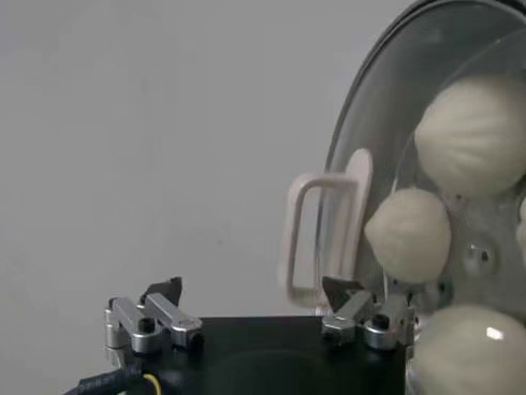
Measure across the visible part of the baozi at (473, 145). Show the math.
Real size ≈ 7.7 cm
Endpoints: (450, 192), (508, 77)
Size in the image = √((508 - 450)² + (192 - 77)²) = 129 px
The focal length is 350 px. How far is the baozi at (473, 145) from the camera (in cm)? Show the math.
Depth = focal length · real size / size in the image = 350 · 7.7 / 129 = 20.9 cm
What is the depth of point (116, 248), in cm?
55.1
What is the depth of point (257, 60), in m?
0.524
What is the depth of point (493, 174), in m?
0.208
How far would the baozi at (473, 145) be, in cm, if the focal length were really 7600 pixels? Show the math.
Depth = focal length · real size / size in the image = 7600 · 7.7 / 129 = 453.6 cm
